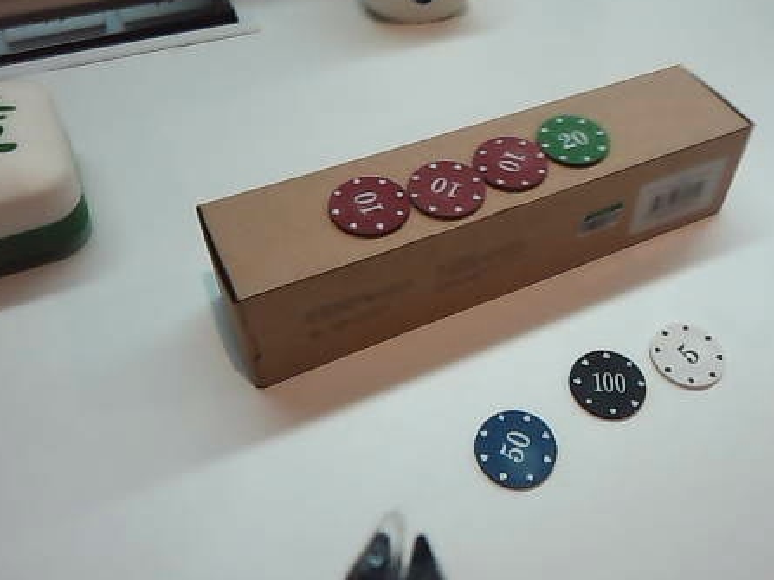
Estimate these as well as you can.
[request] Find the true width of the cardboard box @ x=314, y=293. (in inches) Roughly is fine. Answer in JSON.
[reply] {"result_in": 4}
